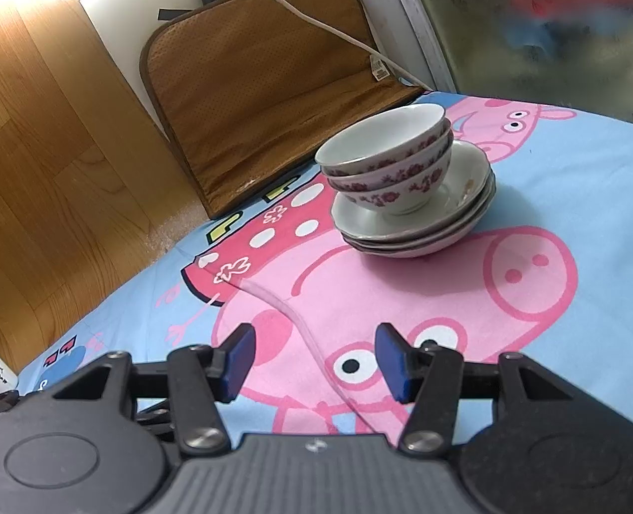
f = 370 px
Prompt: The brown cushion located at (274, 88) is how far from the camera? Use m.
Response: Roughly 0.513 m from the viewpoint.

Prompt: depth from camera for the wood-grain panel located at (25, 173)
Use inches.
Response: I'd say 16.3 in.

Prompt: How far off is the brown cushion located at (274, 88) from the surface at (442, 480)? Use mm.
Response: About 554 mm.

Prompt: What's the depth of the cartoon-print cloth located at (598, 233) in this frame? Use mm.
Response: The cartoon-print cloth located at (598, 233) sits about 177 mm away.

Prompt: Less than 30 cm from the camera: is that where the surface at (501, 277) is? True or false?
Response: true

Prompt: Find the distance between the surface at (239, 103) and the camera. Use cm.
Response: I'd say 50.2 cm.

